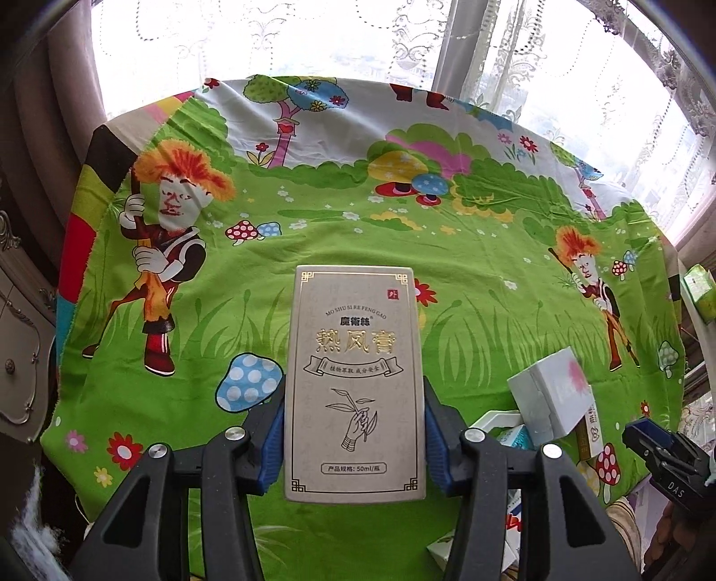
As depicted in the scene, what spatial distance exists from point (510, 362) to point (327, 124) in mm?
393

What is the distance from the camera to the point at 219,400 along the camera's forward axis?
0.577 ft

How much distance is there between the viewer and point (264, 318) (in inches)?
8.94

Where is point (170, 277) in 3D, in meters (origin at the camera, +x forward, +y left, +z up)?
(0.225, 0.178, 0.031)

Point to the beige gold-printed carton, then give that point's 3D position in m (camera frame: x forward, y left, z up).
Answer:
(356, 380), at (0.100, -0.001, -0.026)

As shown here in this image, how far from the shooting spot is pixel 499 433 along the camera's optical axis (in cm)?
18.8

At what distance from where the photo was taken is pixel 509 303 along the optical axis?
272mm

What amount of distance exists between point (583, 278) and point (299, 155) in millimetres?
475

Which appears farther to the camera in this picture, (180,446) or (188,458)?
(180,446)

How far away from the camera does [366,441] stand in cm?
9.0

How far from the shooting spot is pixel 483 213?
0.36 m

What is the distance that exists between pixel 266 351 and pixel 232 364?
0.03 metres

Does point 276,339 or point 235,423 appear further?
point 276,339

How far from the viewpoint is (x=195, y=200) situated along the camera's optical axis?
24.9 centimetres

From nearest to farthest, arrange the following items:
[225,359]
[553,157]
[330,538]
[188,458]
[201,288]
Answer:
[188,458] → [330,538] → [225,359] → [201,288] → [553,157]

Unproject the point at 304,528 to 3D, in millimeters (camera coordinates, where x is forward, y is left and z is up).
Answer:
(140, 32, -148)

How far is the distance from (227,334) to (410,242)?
0.716 ft

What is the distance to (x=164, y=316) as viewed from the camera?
194mm
